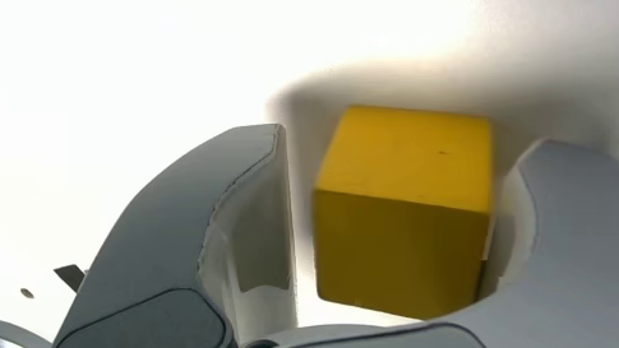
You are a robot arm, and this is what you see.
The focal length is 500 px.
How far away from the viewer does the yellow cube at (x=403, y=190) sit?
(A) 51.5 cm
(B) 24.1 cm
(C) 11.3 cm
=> C
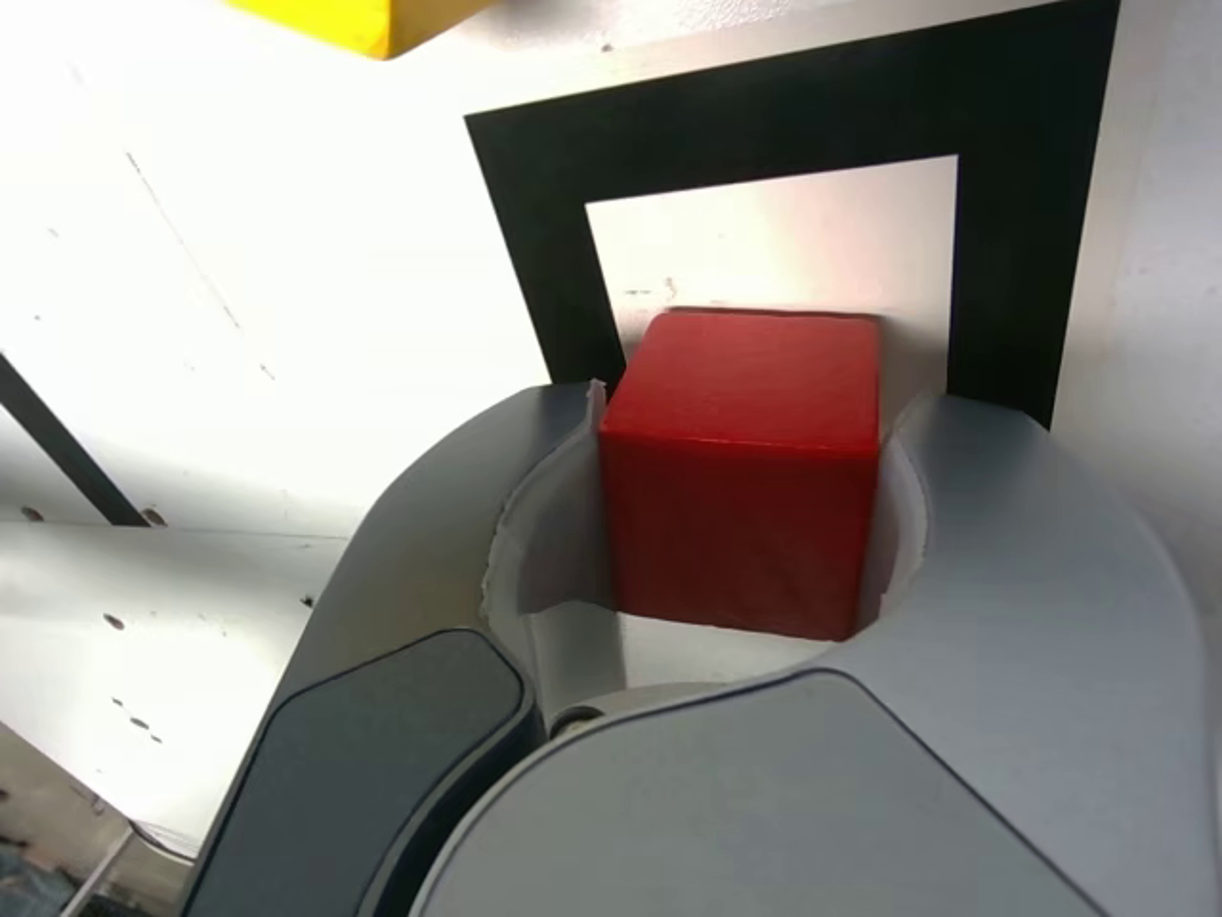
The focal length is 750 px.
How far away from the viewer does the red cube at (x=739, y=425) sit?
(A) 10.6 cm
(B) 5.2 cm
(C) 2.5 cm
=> A
